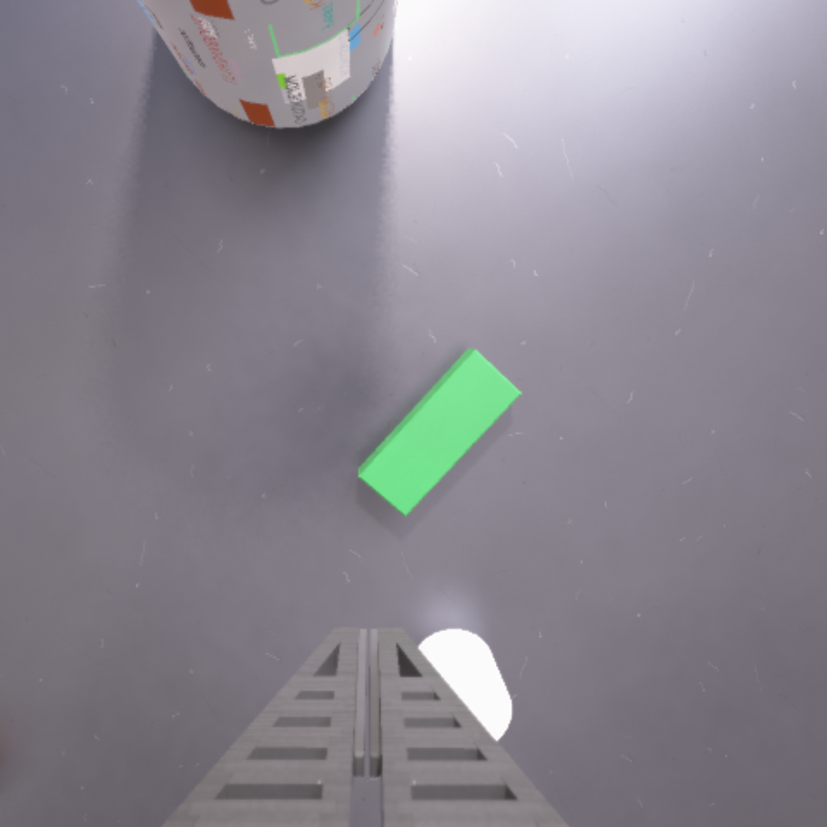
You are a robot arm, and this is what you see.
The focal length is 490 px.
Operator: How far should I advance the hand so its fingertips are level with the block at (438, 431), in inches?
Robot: Approximately 3 in.
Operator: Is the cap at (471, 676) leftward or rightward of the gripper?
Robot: Right.
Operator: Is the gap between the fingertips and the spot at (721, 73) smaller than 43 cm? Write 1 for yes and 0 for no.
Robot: 1
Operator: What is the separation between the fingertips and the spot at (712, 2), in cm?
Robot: Approximately 22 cm.
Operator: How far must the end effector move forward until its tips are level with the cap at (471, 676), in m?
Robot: Approximately 0.06 m.
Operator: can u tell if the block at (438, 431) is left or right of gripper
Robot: Right.
